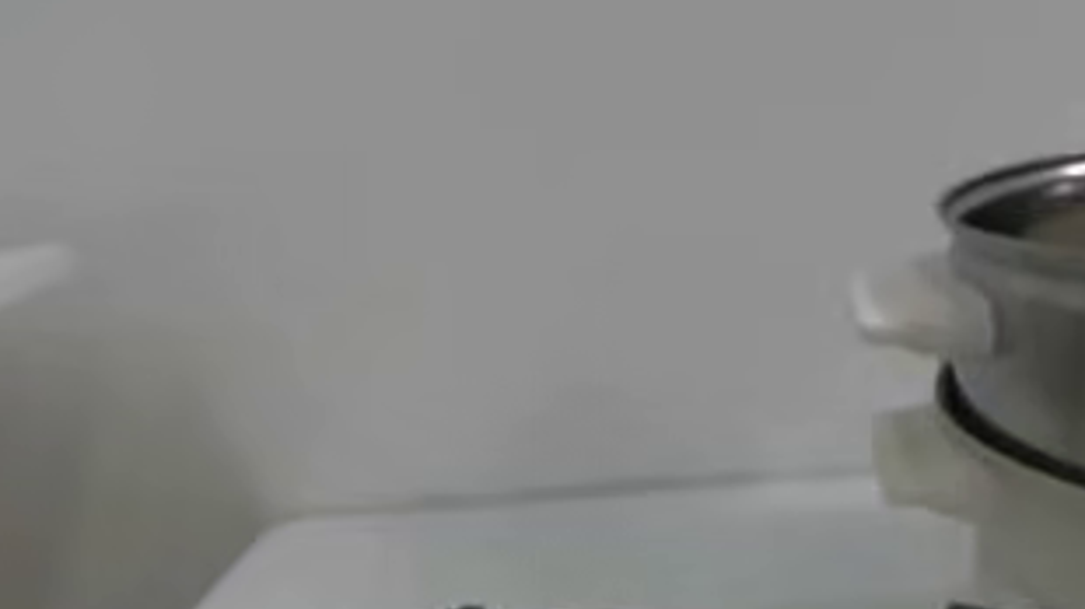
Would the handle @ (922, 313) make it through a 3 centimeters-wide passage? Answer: nope
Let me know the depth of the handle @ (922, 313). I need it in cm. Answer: 38.9 centimeters
